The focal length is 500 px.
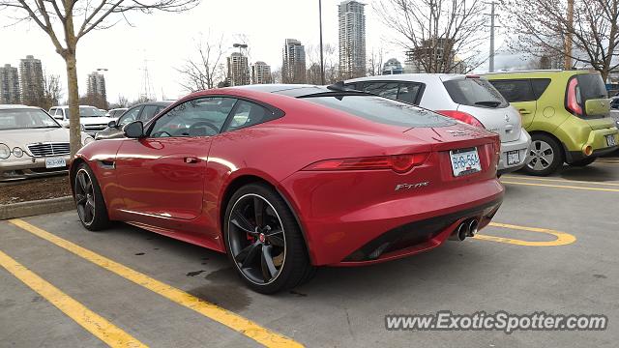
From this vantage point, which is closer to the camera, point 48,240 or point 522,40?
point 48,240

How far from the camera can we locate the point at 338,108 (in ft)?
11.2

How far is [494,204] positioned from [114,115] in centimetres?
2400

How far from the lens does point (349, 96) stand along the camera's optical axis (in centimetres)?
389

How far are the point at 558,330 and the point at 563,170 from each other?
6522 mm

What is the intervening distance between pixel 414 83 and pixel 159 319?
4.49 metres

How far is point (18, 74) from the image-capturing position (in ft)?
143

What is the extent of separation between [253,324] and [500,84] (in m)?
6.79

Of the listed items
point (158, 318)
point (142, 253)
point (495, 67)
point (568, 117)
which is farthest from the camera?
point (495, 67)

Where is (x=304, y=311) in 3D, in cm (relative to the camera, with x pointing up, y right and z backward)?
(-83, -3, -301)

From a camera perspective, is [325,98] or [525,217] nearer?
[325,98]

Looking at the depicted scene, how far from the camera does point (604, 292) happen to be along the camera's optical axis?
3.13 m

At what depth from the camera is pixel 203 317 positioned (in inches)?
117

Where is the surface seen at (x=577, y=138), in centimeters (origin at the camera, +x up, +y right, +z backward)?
(52, 396, -738)

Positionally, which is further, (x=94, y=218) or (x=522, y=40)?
(x=522, y=40)

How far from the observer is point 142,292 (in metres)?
3.42

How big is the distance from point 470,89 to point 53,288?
497 centimetres

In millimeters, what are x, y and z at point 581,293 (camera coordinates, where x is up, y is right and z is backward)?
(-746, 1701, -3123)

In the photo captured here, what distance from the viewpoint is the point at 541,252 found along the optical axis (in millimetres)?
3953

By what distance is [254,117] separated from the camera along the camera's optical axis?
353cm

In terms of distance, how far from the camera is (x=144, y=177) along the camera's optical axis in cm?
424

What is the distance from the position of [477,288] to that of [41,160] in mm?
6354

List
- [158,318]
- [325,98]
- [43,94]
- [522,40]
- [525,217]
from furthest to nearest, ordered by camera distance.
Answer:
[43,94] → [522,40] → [525,217] → [325,98] → [158,318]
